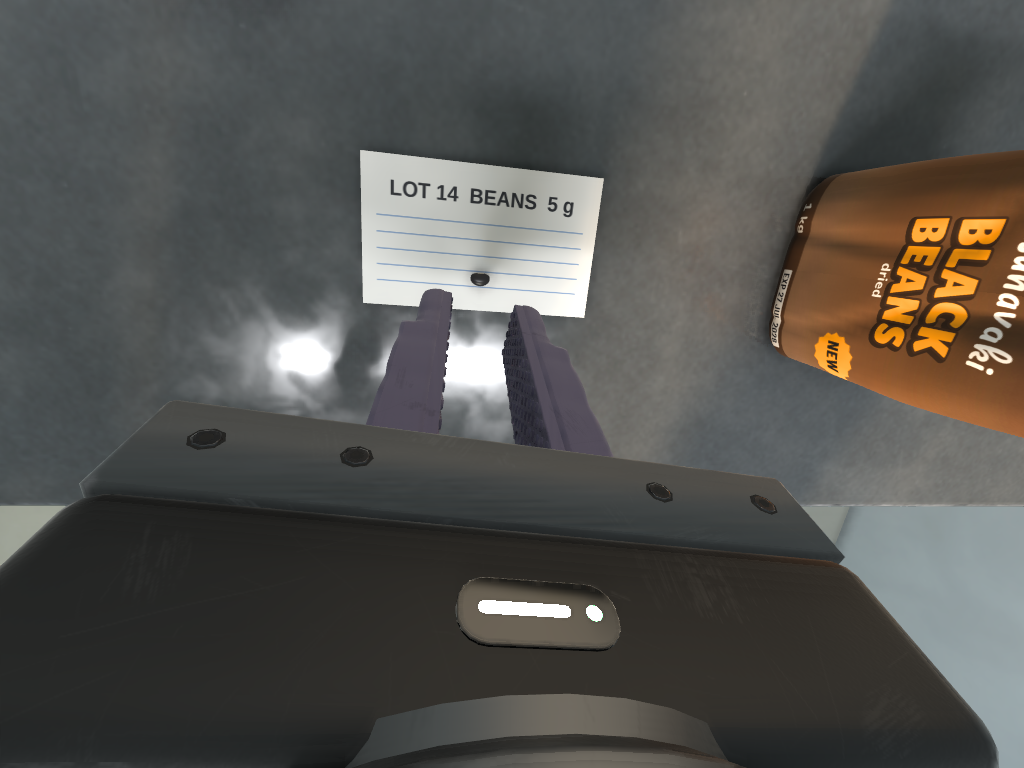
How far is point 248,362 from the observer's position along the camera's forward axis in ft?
0.817

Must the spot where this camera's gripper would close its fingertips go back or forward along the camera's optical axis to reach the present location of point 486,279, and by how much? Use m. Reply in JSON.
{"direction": "forward", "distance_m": 0.060}

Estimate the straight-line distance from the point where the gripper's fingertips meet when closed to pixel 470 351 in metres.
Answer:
0.081

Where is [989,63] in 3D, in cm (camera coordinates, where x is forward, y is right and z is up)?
(24.7, 26.8, 18.0)

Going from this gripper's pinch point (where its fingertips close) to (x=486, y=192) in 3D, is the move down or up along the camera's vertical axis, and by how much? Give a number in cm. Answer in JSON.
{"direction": "up", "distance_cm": 7.7}

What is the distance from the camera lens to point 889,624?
0.061 m

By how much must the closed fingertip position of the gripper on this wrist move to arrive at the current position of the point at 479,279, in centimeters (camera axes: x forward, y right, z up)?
(5.9, -0.4, 3.3)

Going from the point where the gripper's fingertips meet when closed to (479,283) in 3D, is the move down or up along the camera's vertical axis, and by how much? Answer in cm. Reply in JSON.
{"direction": "up", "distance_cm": 3.1}

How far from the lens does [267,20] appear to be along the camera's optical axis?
20.1 centimetres

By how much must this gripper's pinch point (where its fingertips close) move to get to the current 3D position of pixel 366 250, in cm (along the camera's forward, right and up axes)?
(5.2, -6.4, 4.7)

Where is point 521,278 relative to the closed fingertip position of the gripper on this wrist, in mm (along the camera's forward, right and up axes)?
(67, 19, 35)

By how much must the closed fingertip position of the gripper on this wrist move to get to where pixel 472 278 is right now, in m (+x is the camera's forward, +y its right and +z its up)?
(0.059, -0.008, 0.033)

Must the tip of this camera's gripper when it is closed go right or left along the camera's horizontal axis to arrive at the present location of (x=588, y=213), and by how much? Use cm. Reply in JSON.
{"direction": "right", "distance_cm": 5.6}

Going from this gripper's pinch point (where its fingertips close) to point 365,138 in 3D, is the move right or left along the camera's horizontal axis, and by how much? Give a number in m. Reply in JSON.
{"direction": "left", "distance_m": 0.059}

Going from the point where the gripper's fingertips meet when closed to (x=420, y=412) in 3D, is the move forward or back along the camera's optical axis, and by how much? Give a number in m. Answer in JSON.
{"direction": "back", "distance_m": 0.085}

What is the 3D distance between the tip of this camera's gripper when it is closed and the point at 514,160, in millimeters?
106

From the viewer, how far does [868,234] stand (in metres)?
0.212
